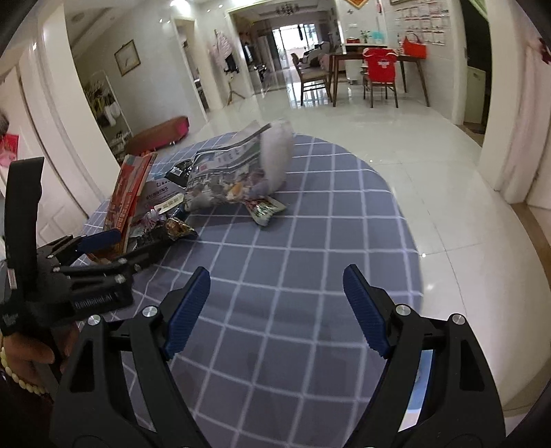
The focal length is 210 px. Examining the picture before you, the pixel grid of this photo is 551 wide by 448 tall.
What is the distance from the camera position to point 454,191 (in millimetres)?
1015

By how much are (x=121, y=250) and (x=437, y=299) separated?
1.022 meters

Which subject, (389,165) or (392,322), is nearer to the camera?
(392,322)

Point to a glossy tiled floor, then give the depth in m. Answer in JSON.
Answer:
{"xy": [430, 145], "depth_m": 1.429}

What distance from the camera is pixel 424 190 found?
3.572ft

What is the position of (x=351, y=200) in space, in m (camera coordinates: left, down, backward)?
(-0.077, -0.012, -0.211)

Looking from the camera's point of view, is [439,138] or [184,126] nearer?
[439,138]

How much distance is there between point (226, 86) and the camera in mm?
3593

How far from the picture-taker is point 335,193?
224 millimetres

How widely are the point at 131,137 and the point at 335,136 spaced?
314.3cm

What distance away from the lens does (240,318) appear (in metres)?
0.146

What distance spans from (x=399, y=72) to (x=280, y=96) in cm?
213.2

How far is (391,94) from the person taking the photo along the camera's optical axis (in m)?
2.452

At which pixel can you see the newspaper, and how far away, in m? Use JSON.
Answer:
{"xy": [238, 169], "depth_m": 0.222}

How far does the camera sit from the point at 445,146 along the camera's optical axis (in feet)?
4.533

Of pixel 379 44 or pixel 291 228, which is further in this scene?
pixel 379 44

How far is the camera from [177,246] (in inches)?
8.39

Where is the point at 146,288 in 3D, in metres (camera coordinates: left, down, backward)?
(0.132, 0.077, -0.176)

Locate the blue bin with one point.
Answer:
(422, 376)

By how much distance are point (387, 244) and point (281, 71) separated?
5109 mm
